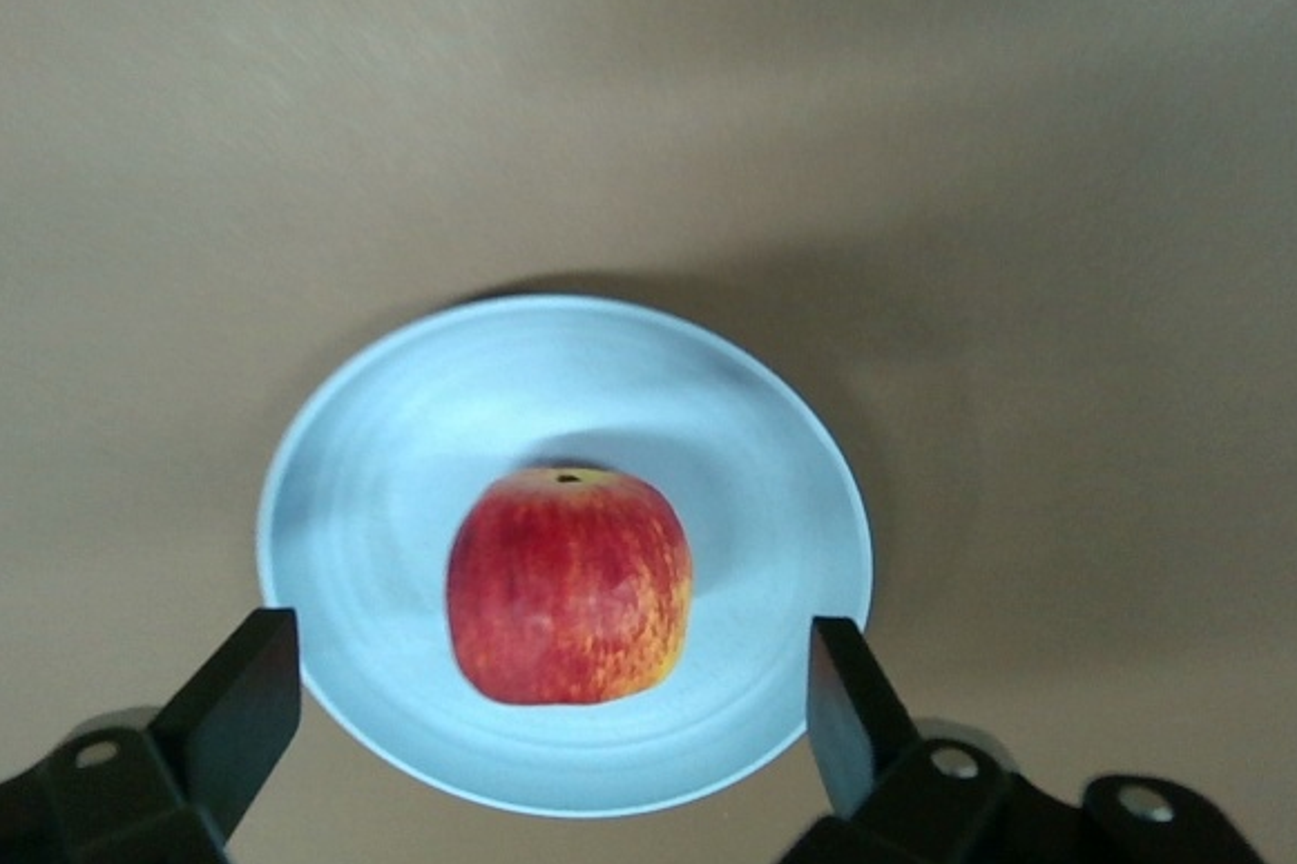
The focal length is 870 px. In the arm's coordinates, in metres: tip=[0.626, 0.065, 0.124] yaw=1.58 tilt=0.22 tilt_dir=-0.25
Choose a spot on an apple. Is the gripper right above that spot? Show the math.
Apple: pixel (568, 588)
Where the gripper would land: (585, 498)
Offset right in the picture ≈ -0.003 m
Offset up in the picture ≈ -0.015 m
Picture right, in the arm's axes = (cos(yaw), sin(yaw)) = (cos(1.58), sin(1.58)) = (-0.009, 1.000)
Picture up, in the arm's axes = (-sin(yaw), cos(yaw)) = (-1.000, -0.009)
Move = offset right · picture right + offset up · picture up = -0.003 · (-0.009, 1.000) + (-0.015) · (-1.000, -0.009) = (0.015, -0.003) m
Goal = tip + move = (0.626, 0.065) + (0.015, -0.003) = (0.641, 0.062) m
Length of the move = √(0.015² + (-0.003)²) = 0.015 m
Lined up (within 0.02 m)? 0.015 < 0.02, so yes
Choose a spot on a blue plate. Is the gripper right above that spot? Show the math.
Blue plate: pixel (371, 463)
Where the gripper would land: (585, 498)
Offset right in the picture ≈ -0.076 m
Offset up in the picture ≈ -0.014 m (measured parallel to the ground, though from here the point appears above the landing spot)
Picture right, in the arm's axes = (cos(yaw), sin(yaw)) = (cos(1.58), sin(1.58)) = (-0.009, 1.000)
Picture up, in the arm's axes = (-sin(yaw), cos(yaw)) = (-1.000, -0.009)
Move = offset right · picture right + offset up · picture up = -0.076 · (-0.009, 1.000) + (-0.014) · (-1.000, -0.009) = (0.015, -0.076) m
Goal = tip + move = (0.626, 0.065) + (0.015, -0.076) = (0.641, -0.011) m
Length of the move = √(0.015² + (-0.076)²) = 0.077 m
Lined up (within 0.02 m)? 0.077 ≥ 0.02, so no
